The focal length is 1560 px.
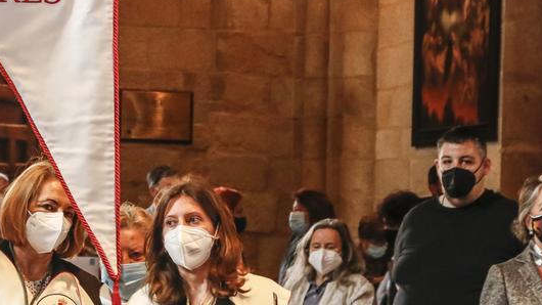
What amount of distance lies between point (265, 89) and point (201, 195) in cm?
1107

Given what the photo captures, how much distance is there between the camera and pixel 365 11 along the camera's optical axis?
14.8m

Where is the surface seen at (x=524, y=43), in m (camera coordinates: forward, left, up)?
(9.62, -1.54, 0.67)

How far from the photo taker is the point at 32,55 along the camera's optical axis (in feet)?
10.4

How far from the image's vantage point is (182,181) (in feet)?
14.2

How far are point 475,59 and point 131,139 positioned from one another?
361 cm

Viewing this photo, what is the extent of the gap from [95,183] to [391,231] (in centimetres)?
616

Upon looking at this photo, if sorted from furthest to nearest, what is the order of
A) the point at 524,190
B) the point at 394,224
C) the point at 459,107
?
the point at 459,107 → the point at 394,224 → the point at 524,190

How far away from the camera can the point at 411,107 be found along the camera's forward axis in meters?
13.7

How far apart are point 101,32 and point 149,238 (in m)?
1.16

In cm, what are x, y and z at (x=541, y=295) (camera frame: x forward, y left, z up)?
(530, -90, -48)

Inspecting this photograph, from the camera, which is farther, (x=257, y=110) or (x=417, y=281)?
(x=257, y=110)

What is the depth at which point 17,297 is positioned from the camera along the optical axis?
4.08 metres

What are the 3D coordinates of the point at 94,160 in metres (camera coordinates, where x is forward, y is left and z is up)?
(3.17, 0.36, -0.02)

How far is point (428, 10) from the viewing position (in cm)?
1328

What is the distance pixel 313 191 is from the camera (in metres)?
9.54

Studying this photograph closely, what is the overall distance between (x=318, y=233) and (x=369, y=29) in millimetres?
7442

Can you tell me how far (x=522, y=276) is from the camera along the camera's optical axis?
5354 mm

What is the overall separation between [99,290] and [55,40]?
143cm

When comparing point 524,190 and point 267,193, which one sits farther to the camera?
point 267,193

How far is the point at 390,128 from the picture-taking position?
14153mm

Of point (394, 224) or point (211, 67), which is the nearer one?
point (394, 224)

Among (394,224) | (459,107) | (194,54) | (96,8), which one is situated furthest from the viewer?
(194,54)
